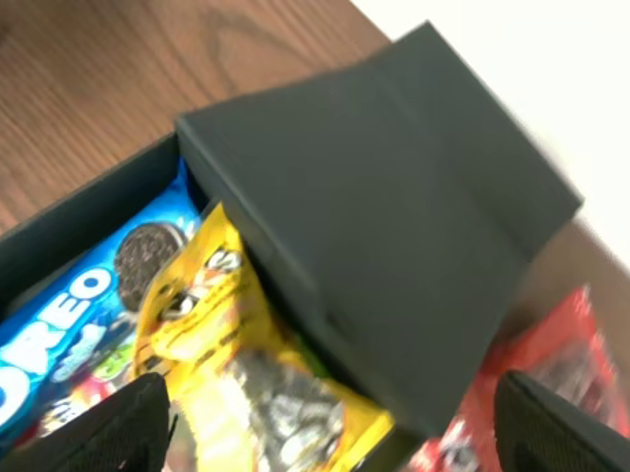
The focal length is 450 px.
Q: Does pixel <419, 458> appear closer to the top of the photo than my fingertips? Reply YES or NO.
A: NO.
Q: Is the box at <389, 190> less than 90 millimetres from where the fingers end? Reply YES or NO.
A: NO
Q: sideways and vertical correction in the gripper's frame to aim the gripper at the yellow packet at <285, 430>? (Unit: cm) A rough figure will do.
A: It's 2 centimetres to the left and 10 centimetres down.
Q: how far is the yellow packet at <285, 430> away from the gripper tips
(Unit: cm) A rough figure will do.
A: 13 centimetres away.
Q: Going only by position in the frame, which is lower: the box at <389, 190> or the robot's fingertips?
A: In the frame, the robot's fingertips appear lower than the box at <389, 190>.
